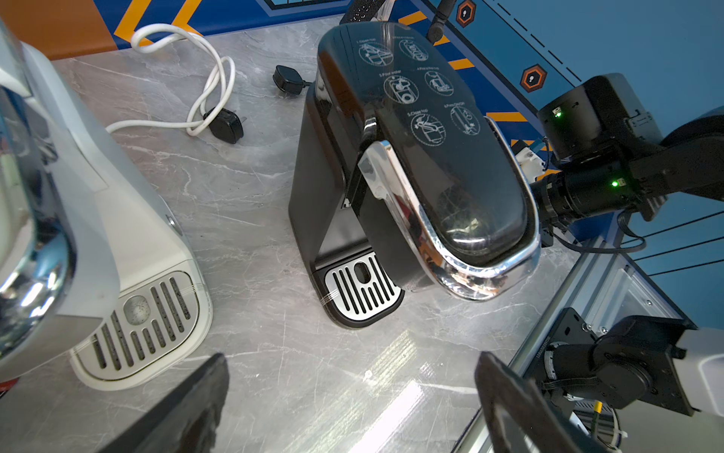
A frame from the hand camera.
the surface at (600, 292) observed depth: 0.464 m
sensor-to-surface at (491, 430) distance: 0.086 m
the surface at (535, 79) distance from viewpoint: 0.506 m
